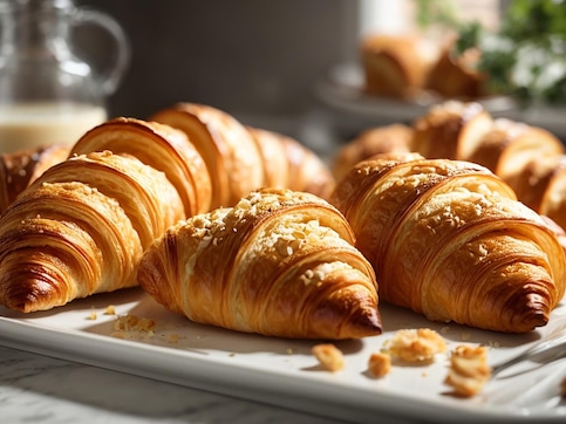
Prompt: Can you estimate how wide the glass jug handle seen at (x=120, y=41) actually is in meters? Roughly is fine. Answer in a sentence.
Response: To grasp the glass jug handle seen at (x=120, y=41), the gripper must open about 0.04 m.

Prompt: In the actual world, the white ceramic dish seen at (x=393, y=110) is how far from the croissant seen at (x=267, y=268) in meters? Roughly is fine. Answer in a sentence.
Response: The straight-line distance between the white ceramic dish seen at (x=393, y=110) and the croissant seen at (x=267, y=268) is 0.46 m.

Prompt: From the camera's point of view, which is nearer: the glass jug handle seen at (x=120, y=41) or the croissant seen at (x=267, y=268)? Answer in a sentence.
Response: Out of the glass jug handle seen at (x=120, y=41) and the croissant seen at (x=267, y=268), closest to the camera is the croissant.

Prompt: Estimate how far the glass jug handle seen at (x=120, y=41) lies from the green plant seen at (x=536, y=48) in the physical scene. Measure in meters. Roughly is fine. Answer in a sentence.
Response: The green plant seen at (x=536, y=48) and the glass jug handle seen at (x=120, y=41) sit about 0.32 m from each other.

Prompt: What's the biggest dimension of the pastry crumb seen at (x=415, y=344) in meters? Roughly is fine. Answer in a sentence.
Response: Along its longest axis, the pastry crumb seen at (x=415, y=344) measures 0.03 m.

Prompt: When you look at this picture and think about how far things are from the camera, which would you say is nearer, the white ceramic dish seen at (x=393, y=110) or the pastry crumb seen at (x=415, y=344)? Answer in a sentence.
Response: In this photo, of the white ceramic dish seen at (x=393, y=110) and the pastry crumb seen at (x=415, y=344), the one closer to the camera is the pastry crumb.

